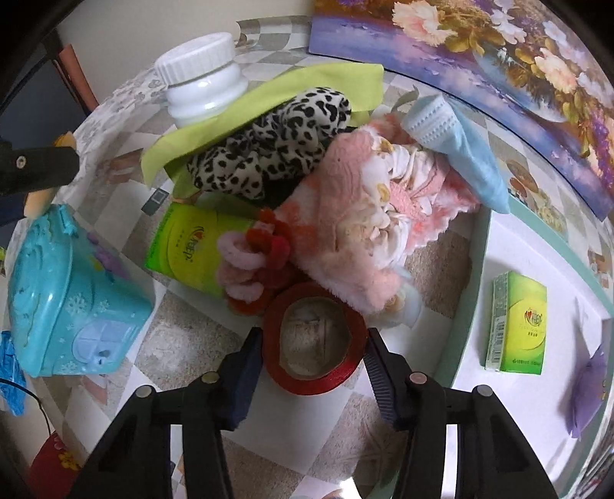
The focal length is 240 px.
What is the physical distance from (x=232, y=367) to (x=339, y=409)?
2.66 inches

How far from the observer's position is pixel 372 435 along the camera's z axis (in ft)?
0.351

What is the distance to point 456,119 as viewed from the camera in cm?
6.9

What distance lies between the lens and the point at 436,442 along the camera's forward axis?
45 millimetres

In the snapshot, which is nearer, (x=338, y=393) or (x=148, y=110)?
(x=338, y=393)

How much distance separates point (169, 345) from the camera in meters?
0.125

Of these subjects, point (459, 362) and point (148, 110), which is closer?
point (459, 362)

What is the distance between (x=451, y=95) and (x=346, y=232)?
0.317 metres

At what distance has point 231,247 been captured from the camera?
93 millimetres

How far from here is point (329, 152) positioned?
0.286 ft

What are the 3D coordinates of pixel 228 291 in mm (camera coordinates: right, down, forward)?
(-37, 9, 99)

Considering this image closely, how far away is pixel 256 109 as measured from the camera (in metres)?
0.096

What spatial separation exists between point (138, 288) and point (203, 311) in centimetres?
5.0

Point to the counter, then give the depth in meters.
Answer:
(184, 345), 0.125 meters

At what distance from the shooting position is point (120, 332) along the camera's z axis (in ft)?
0.336

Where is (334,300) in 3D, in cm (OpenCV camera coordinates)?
(1.2, 1.5, 11.9)

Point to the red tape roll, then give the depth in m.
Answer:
(315, 341), 0.126 m

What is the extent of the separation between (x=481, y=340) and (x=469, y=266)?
4.9 cm

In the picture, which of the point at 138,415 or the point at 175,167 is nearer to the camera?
the point at 138,415
